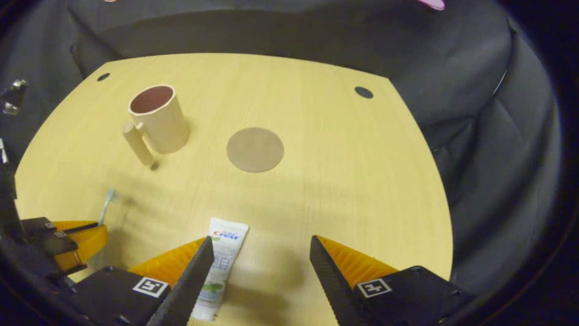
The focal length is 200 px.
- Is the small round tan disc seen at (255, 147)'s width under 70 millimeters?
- No.
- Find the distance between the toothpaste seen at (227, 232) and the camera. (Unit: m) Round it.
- About 0.22 meters.
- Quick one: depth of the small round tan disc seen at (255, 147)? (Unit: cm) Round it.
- About 32 centimeters.
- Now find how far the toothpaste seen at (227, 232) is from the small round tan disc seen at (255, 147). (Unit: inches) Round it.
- About 6 inches.
